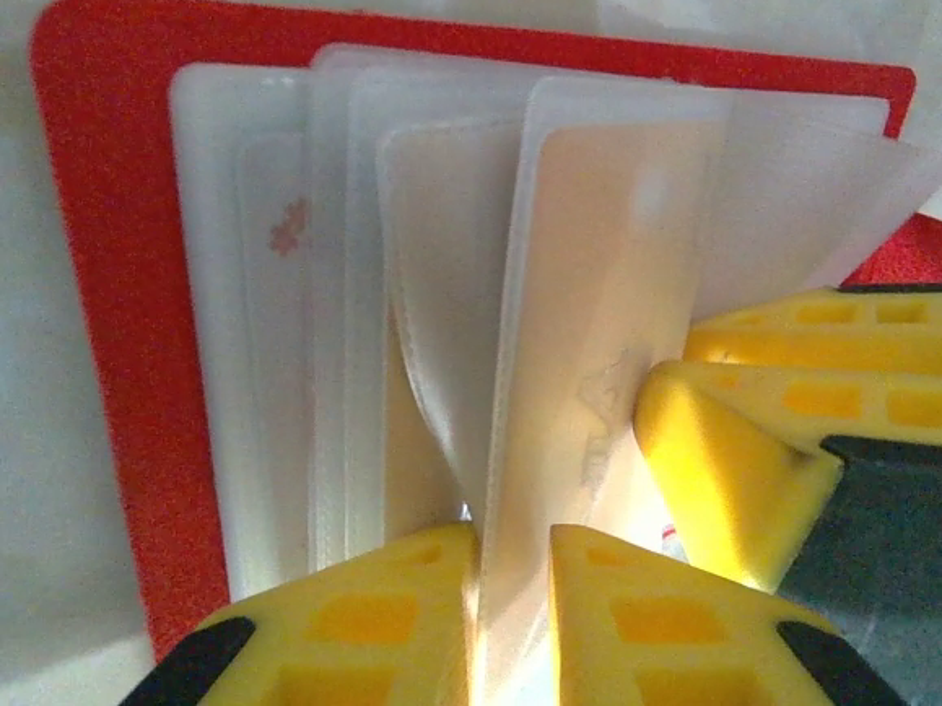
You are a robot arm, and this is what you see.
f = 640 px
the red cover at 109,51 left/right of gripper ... left
